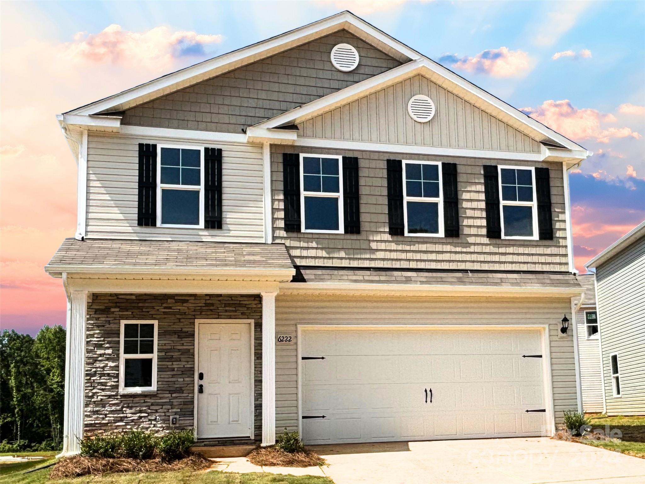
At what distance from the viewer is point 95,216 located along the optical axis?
12.2 metres

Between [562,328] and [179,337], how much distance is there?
7.63m

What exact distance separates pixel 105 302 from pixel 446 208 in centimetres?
679

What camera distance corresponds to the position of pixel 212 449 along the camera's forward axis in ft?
37.3

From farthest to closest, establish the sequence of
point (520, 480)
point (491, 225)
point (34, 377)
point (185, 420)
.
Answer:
point (34, 377) → point (491, 225) → point (185, 420) → point (520, 480)

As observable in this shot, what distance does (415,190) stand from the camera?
535 inches

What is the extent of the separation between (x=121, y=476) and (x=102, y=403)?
2.20 meters

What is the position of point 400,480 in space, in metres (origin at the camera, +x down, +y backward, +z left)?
(3.30, -9.39, -1.09)

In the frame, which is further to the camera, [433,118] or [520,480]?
[433,118]

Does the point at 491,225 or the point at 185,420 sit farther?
the point at 491,225

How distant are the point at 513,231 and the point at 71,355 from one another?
28.9 ft

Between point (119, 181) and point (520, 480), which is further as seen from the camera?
point (119, 181)

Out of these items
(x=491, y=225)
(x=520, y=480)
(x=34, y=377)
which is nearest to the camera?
(x=520, y=480)

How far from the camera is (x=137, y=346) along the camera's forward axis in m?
11.8

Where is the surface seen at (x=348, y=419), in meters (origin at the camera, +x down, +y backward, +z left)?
(3.32, -12.70, -0.49)

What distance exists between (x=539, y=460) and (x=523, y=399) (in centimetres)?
283

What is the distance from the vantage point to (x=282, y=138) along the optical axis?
42.3 feet

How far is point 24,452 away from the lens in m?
16.8

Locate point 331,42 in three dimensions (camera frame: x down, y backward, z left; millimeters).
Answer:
(-4134, -14023, -179)

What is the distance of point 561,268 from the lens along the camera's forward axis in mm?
13992

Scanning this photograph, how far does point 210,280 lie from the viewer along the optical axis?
11266 millimetres

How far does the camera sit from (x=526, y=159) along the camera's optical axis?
1430 cm

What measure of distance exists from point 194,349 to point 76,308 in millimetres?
2224
